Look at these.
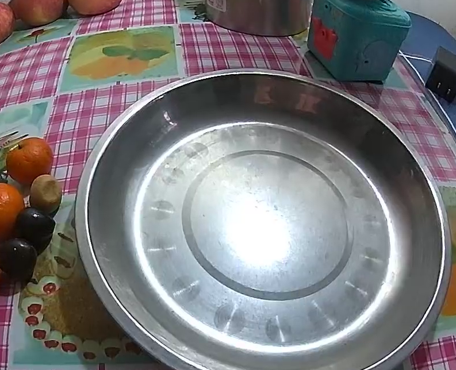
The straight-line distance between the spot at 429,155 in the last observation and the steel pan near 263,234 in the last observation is 18.8 centimeters.
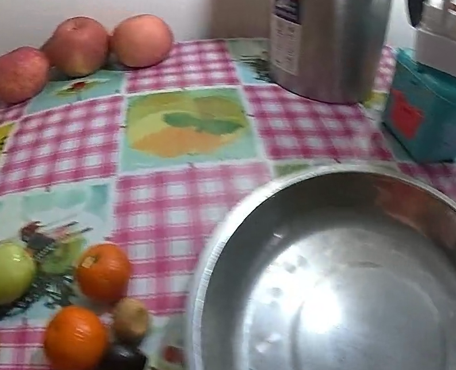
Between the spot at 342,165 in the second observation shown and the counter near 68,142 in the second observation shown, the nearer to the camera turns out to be the spot at 342,165 in the second observation shown.
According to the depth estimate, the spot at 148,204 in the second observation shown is 26.3 centimeters from the camera.
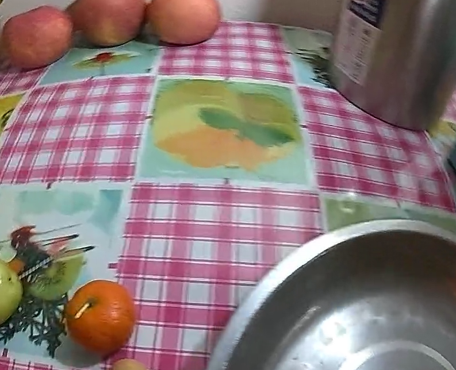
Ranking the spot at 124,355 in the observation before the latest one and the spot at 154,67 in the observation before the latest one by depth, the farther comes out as the spot at 154,67 in the observation before the latest one.
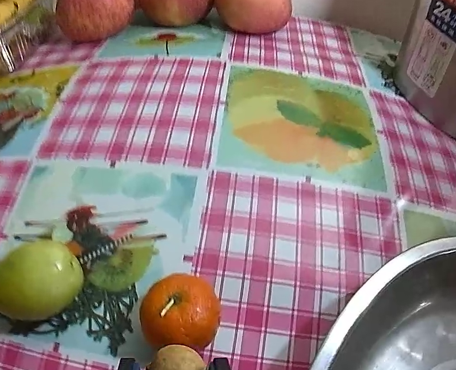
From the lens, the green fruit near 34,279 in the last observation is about 13.9 centimeters away.
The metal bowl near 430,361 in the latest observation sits 15.5 centimeters from the camera.
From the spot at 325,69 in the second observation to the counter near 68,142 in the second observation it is 26.0 centimeters.
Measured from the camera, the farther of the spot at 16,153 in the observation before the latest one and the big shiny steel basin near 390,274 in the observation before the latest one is the spot at 16,153 in the observation before the latest one.
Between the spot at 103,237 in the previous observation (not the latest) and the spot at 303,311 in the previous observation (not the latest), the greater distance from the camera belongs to the spot at 103,237 in the previous observation (not the latest).
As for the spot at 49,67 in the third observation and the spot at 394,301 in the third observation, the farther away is the spot at 49,67 in the third observation.
